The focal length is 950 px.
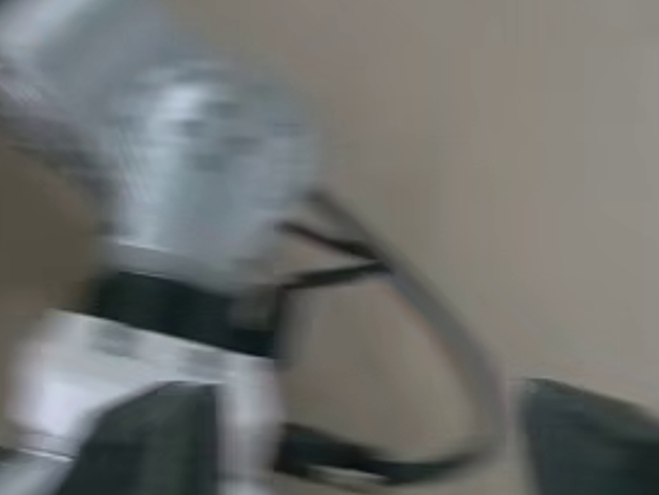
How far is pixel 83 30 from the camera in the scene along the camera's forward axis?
0.884ft

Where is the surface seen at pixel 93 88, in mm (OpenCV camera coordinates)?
(-67, -44, 266)

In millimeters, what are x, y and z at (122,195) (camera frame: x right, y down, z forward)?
(-57, -14, 258)

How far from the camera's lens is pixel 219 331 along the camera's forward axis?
24.6 centimetres

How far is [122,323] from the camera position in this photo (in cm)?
23.6

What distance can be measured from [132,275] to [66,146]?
0.163ft

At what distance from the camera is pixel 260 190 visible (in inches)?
10.35

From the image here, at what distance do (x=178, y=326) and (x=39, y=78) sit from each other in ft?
0.274

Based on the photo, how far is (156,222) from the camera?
0.823ft

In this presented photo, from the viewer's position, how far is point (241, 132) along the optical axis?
26.3 cm

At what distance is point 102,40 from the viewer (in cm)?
27.1

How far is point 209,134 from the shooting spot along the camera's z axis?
25.9 centimetres

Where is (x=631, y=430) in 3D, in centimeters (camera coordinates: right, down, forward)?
(2.5, 1.5, 8.1)

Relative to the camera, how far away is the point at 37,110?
268mm
